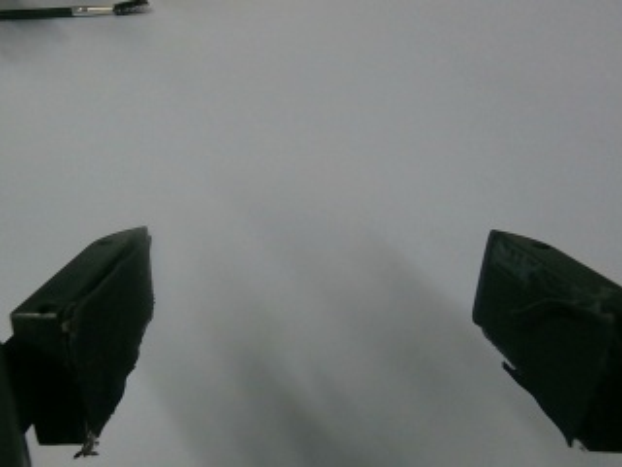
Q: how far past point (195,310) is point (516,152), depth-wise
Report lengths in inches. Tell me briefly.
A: Subtracting the depth of point (195,310) from that of point (516,152) gives 2.2 inches.
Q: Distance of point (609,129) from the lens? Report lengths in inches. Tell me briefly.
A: From where the picture was taken, point (609,129) is about 9.7 inches away.
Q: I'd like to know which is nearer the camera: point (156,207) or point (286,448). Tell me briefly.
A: Of point (156,207) and point (286,448), the camera is closer to point (286,448).
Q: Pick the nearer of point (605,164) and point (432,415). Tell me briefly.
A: Depth-wise, of point (605,164) and point (432,415), the nearer is point (432,415).
